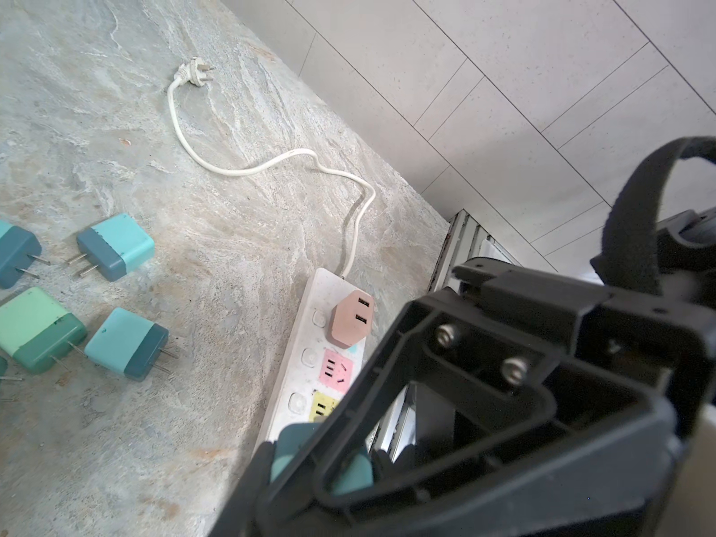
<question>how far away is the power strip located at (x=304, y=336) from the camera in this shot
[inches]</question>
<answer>~11.6 inches</answer>
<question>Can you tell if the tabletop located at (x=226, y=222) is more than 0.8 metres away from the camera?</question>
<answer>No</answer>
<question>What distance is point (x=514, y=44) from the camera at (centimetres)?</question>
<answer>~48.9 centimetres</answer>
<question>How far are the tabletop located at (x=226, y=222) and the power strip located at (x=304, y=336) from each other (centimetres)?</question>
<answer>~15.7 centimetres</answer>
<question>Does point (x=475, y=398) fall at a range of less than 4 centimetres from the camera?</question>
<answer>No</answer>
